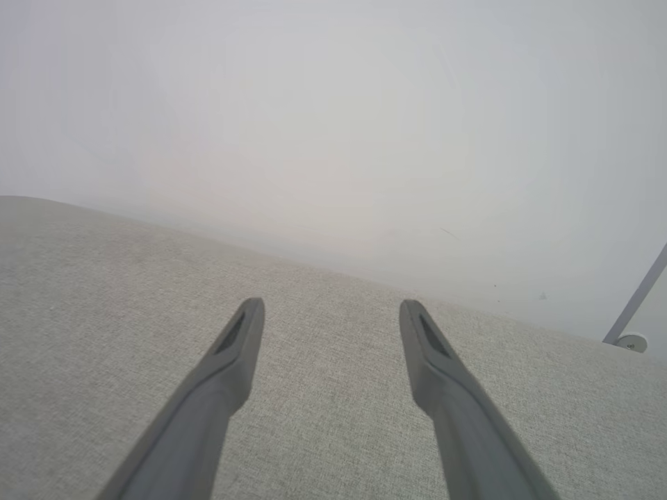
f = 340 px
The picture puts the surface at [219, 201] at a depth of 21.4 inches.
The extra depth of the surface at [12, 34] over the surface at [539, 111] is 5.4 inches.
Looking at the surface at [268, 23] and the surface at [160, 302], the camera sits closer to the surface at [160, 302].
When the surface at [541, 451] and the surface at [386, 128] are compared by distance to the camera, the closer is the surface at [541, 451].
